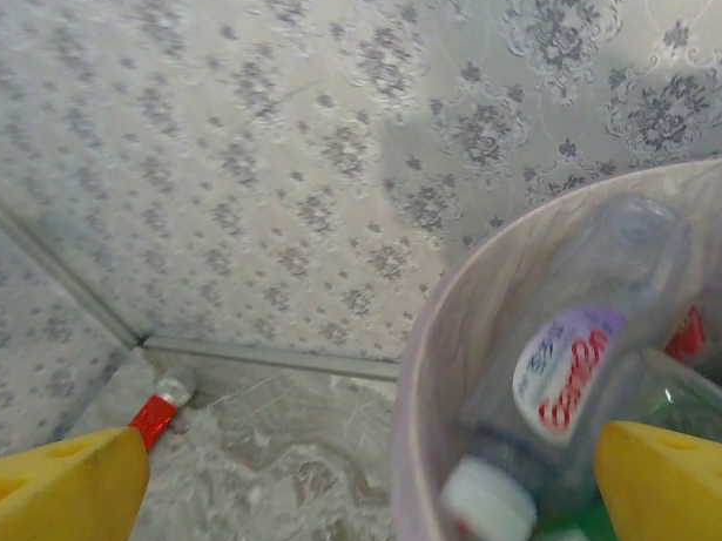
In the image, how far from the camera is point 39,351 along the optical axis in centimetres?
69.5

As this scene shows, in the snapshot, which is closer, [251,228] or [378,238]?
[378,238]

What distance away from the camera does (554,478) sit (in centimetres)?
15.5

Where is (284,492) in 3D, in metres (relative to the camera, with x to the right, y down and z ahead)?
(-0.084, 0.244, 0.500)

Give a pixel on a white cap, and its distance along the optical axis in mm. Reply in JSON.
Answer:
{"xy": [490, 501], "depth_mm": 150}

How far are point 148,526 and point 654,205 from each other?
0.592m

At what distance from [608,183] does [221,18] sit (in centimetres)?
29.2

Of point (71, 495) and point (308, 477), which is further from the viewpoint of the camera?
point (308, 477)

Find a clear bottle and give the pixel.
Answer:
[565,379]

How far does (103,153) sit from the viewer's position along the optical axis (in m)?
0.500

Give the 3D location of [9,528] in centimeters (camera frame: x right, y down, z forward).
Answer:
(-4.6, 3.4, 6.0)

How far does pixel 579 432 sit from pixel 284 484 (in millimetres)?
427

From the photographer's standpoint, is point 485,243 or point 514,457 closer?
point 514,457

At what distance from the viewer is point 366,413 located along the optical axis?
1.770 feet

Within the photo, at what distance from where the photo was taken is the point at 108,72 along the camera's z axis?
414 mm

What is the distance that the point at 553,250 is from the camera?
25.8 centimetres

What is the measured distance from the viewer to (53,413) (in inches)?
28.11

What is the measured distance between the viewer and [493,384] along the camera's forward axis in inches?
7.01

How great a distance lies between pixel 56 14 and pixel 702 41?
0.476 meters
